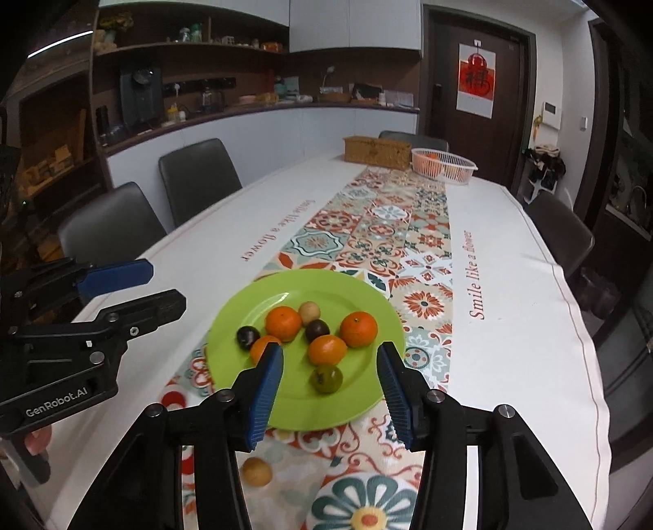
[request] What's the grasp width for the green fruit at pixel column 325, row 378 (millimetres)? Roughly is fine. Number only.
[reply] 32
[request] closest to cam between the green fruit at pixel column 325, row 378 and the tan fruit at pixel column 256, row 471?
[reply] tan fruit
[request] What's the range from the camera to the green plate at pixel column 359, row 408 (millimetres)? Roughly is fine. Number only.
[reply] 204
